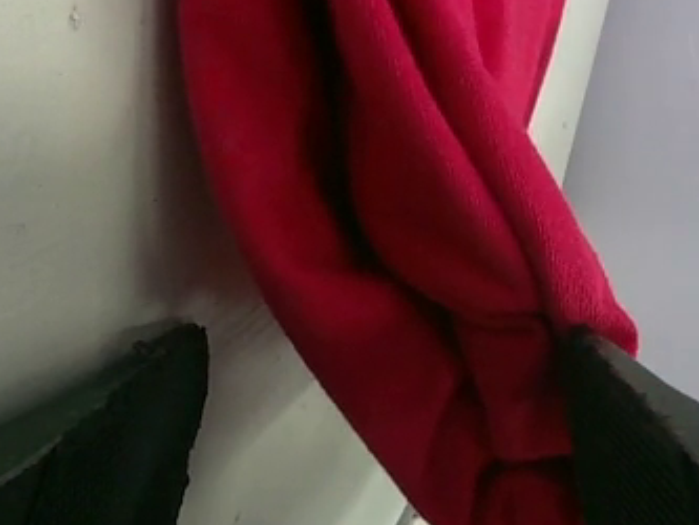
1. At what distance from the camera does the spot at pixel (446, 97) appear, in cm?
11.8 cm
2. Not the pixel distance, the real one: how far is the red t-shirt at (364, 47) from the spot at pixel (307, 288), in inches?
1.5 in
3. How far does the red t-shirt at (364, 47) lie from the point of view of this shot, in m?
0.112 m
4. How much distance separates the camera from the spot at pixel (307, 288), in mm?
130 mm
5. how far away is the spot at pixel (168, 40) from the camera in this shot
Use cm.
11.7 cm
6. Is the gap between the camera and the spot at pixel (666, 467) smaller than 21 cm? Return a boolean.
True
